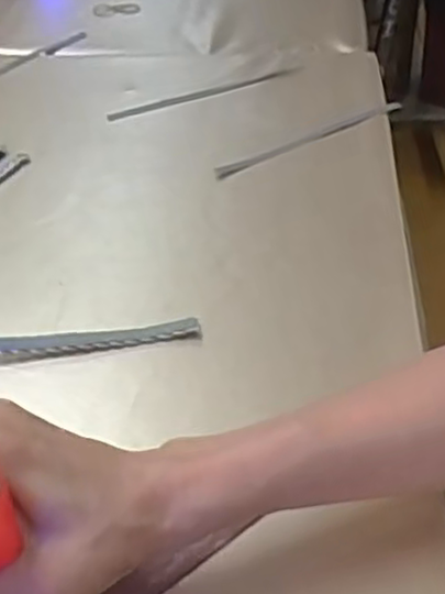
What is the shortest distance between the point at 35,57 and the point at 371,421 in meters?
0.585

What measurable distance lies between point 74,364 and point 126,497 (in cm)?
17.9

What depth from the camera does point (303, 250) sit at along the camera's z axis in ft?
1.795

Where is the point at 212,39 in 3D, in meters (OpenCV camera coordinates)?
(-0.011, -0.254, 0.816)

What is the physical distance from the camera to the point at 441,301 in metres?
1.695

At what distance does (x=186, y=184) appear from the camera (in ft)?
1.998

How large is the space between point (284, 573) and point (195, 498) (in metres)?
0.087

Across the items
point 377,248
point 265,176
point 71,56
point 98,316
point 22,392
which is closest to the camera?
point 22,392

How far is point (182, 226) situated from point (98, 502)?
12.28 inches

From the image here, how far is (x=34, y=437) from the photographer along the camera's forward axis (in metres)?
0.279

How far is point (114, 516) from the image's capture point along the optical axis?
0.282m

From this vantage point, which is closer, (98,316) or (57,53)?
(98,316)

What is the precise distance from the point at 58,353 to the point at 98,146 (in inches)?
9.51

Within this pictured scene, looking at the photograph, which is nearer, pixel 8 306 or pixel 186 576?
pixel 186 576

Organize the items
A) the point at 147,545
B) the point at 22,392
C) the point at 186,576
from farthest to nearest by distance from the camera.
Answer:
the point at 22,392
the point at 186,576
the point at 147,545

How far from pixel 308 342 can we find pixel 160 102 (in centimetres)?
31.3

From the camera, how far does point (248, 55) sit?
2.540 feet

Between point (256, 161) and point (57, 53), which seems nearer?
point (256, 161)

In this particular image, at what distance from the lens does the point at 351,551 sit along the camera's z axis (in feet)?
1.226

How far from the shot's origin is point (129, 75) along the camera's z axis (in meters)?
0.743

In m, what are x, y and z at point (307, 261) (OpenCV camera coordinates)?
(0.056, -0.023, 0.540)

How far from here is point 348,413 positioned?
333 millimetres

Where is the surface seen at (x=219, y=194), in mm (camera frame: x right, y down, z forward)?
(-3, -75, 597)
